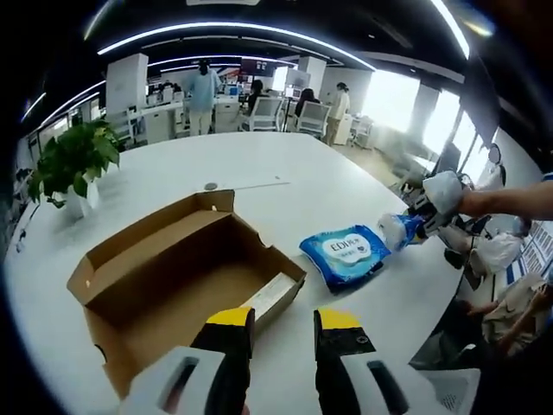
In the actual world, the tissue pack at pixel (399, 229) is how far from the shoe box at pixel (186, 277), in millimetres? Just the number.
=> 420
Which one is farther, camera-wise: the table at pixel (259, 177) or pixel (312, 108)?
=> pixel (312, 108)
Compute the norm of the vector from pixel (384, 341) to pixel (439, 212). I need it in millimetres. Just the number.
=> 258
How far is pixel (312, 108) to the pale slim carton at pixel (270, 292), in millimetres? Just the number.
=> 2792
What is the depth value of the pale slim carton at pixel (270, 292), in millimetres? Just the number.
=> 223
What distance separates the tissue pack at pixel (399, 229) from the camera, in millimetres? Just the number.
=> 329
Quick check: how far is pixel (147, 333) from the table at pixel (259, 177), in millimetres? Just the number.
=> 509
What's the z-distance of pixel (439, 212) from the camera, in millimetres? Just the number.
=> 254
